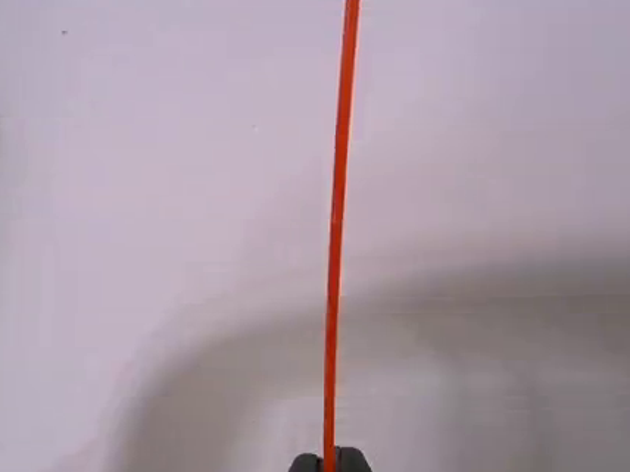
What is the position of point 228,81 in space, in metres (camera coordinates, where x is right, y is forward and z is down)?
(-0.033, 0.230, -0.060)

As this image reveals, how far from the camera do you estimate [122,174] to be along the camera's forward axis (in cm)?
24.1

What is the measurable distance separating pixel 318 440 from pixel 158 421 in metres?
0.046

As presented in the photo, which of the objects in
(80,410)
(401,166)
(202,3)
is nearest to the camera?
(401,166)

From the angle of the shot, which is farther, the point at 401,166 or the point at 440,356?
the point at 401,166

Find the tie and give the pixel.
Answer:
(340,209)

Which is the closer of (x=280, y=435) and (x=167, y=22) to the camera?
(x=280, y=435)

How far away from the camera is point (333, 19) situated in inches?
8.50

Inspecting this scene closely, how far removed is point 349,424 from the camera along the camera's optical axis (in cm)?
16.2

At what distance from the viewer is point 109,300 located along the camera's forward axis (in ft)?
0.726

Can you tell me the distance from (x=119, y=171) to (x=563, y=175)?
0.171m

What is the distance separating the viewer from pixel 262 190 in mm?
205

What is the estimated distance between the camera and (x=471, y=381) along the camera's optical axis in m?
0.150

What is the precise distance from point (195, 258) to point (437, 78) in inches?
4.07

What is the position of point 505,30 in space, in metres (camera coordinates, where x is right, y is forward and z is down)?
(0.059, 0.182, -0.064)

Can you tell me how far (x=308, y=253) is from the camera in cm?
18.9

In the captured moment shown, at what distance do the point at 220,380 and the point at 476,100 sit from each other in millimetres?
113

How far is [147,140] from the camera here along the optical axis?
0.240 m
